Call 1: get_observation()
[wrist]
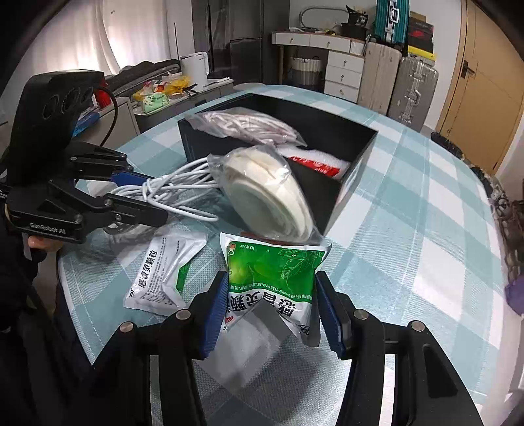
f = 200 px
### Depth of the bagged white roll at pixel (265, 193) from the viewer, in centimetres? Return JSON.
{"answer_cm": 12}

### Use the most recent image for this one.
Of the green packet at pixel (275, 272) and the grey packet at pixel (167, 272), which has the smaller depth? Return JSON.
{"answer": "green packet"}

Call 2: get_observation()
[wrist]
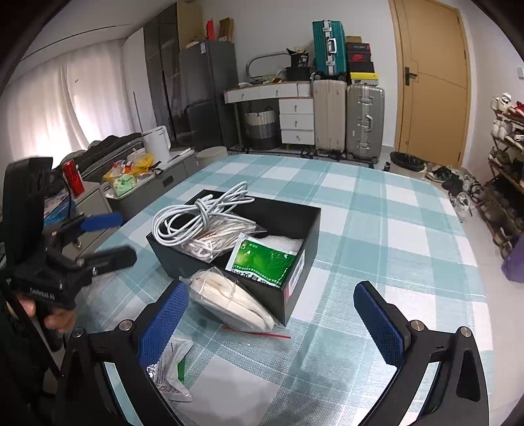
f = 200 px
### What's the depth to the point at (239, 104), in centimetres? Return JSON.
{"answer_cm": 201}

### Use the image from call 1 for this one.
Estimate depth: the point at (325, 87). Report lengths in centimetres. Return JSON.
{"answer_cm": 156}

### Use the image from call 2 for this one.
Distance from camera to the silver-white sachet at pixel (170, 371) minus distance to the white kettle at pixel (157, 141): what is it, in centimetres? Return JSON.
{"answer_cm": -78}

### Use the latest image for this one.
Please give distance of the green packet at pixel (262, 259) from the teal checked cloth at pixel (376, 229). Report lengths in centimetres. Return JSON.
{"answer_cm": 20}

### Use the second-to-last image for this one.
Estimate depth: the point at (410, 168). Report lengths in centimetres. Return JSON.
{"answer_cm": 26}

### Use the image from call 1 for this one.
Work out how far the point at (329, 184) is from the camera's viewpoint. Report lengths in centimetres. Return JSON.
{"answer_cm": 12}

